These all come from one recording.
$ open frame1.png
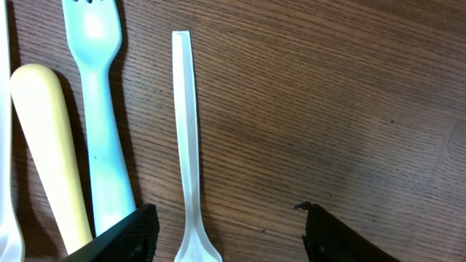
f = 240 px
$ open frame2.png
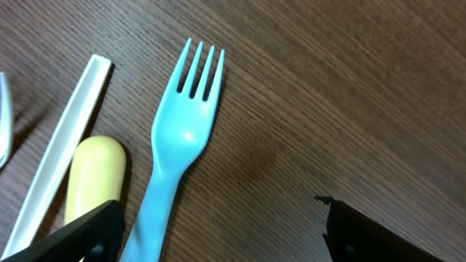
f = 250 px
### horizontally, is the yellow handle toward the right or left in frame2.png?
left

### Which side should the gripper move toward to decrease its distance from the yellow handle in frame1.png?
left

